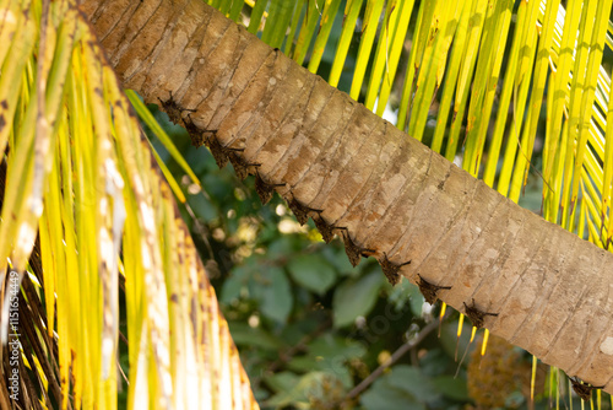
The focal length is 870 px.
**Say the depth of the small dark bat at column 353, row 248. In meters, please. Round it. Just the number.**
1.26

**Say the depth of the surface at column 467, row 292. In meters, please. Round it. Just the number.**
1.27

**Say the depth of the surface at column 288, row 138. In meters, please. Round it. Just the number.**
1.20

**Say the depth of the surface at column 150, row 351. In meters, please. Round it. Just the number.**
0.84

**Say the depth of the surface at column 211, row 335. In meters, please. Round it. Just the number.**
0.87

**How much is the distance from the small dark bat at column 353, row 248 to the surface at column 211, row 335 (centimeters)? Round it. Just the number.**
43

